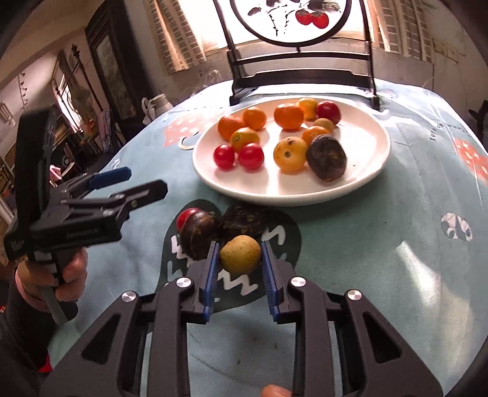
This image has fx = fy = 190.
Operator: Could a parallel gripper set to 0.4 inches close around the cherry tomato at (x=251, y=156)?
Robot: No
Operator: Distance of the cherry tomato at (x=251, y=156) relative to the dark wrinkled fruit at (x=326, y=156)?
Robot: 8.1 centimetres
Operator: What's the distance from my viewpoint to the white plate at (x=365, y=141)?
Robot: 19.8 centimetres
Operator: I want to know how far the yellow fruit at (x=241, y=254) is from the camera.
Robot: 10.8 centimetres
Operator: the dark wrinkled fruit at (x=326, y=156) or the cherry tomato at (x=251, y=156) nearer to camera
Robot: The dark wrinkled fruit
